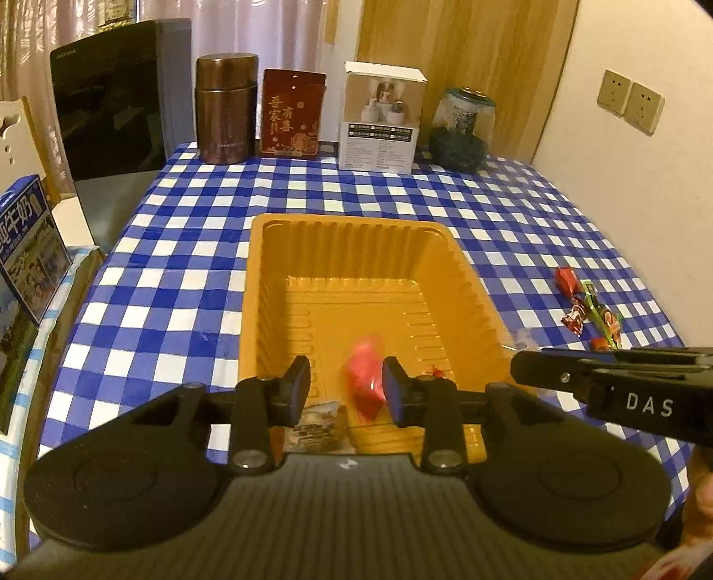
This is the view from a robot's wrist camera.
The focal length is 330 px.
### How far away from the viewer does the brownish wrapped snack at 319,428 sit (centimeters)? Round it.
20 cm

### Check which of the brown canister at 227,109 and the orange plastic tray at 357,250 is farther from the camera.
the brown canister

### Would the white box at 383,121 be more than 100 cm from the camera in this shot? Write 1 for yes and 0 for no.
0

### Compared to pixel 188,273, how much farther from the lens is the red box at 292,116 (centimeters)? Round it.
17 cm

